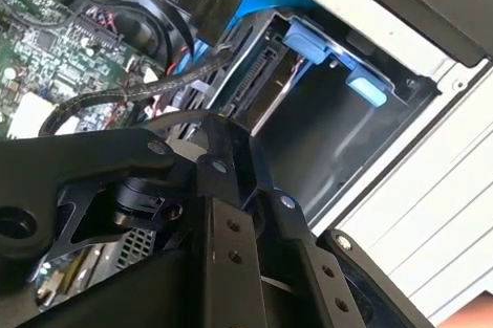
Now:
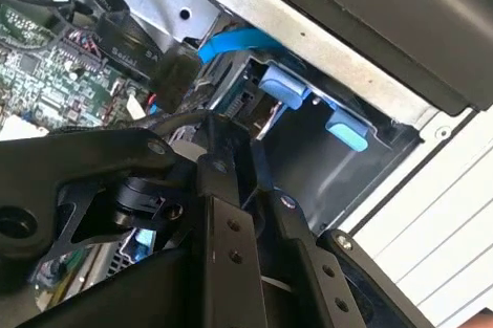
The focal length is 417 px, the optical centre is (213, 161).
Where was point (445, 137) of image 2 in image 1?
[461, 89]
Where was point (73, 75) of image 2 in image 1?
[90, 52]
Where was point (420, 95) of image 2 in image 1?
[438, 47]
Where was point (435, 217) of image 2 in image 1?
[442, 196]
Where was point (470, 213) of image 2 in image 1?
[476, 191]
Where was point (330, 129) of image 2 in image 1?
[351, 84]
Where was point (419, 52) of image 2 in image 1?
[438, 3]
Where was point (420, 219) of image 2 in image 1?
[426, 198]
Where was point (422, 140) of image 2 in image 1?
[439, 92]
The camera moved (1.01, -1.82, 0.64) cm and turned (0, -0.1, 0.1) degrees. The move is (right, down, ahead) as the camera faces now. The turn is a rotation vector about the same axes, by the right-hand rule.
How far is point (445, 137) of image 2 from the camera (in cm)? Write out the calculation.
Match in image 1: (461, 89)
Lens distortion: small
With the camera's turn undone = (461, 89) rotated by (0, 0.1, -0.1) degrees = (462, 88)
Disparity in y = 88 - 137 = -49 px
Pixels from centre = 88 - 161 = -73 px
Depth = (focal length * move down - pixels from centre * move ahead) / disparity = (417 * (-1.82) - (-73) * 0.64) / (-49) = (-758.94 - (-46.72)) / (-49) = -712.22 / (-49) = 14.5 cm
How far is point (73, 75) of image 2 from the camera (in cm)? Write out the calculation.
Match in image 1: (90, 52)
Lens distortion: small
With the camera's turn undone = (90, 52) rotated by (0, 0.1, -0.1) degrees = (91, 52)
Disparity in y = 52 - 75 = -23 px
Pixels from centre = 52 - 161 = -109 px
Depth = (focal length * move down - pixels from centre * move ahead) / disparity = (417 * (-1.82) - (-109) * 0.64) / (-23) = (-758.94 - (-69.76)) / (-23) = -689.18 / (-23) = 30.0 cm
